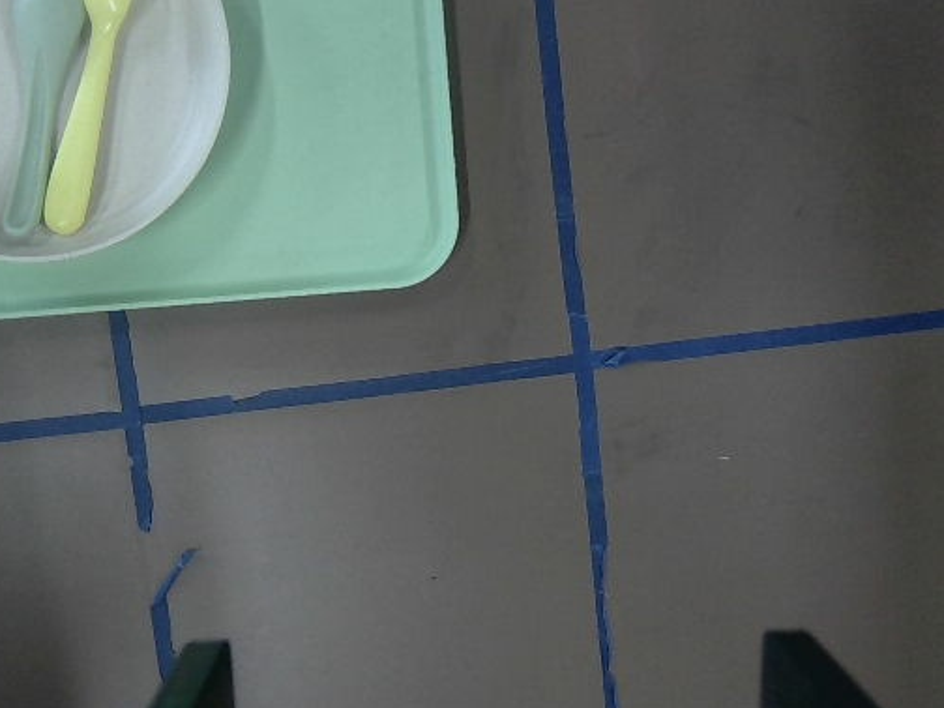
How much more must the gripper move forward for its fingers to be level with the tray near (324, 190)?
31.1cm
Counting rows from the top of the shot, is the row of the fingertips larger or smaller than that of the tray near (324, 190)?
larger
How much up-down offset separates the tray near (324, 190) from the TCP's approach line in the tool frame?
up by 10.7cm
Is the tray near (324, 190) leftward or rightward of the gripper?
left
